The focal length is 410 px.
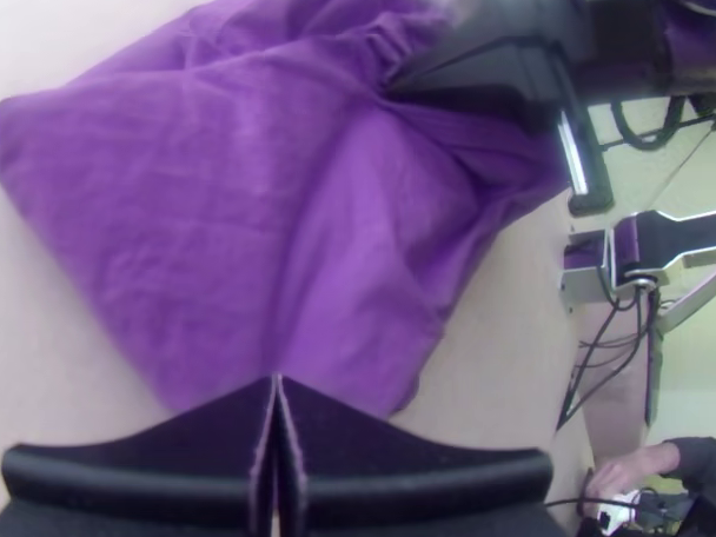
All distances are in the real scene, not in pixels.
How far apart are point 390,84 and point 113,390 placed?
0.194m

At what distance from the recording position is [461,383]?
272 millimetres

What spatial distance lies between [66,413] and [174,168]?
98 mm

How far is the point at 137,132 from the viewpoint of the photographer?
0.114m

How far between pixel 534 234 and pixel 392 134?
0.248 metres

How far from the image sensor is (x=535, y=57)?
163 millimetres

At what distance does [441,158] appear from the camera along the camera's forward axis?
21.9cm

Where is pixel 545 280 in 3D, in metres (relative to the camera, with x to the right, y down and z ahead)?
(0.199, 0.011, 0.396)

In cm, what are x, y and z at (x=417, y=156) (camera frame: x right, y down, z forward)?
(3.2, -5.8, 20.6)

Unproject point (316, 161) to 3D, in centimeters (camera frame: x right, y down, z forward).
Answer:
(-1.6, -4.5, 16.5)

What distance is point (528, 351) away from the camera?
353mm

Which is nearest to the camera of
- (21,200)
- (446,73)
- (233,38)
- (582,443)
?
(21,200)

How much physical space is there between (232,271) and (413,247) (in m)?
0.091

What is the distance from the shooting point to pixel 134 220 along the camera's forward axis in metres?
0.115

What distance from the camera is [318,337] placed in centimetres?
15.0

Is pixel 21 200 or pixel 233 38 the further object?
pixel 233 38

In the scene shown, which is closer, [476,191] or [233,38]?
[233,38]

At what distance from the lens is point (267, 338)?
0.466 ft

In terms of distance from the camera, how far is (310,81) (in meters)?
0.166

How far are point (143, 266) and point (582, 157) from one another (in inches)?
7.39

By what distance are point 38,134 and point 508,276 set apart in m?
0.335

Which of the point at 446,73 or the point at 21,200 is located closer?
the point at 21,200

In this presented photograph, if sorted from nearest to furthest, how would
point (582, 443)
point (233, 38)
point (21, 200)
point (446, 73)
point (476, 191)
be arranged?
point (21, 200)
point (233, 38)
point (446, 73)
point (476, 191)
point (582, 443)
